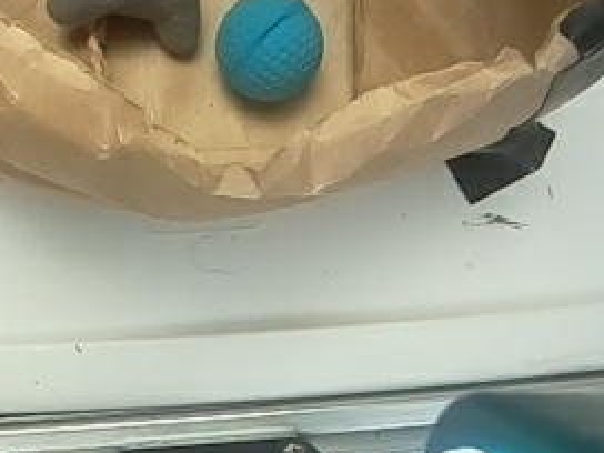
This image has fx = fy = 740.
From the camera, how far is pixel x=347, y=407? Round it. 0.30 m
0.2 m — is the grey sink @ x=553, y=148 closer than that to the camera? I'd need a view that shows the grey sink, and this one doesn't.
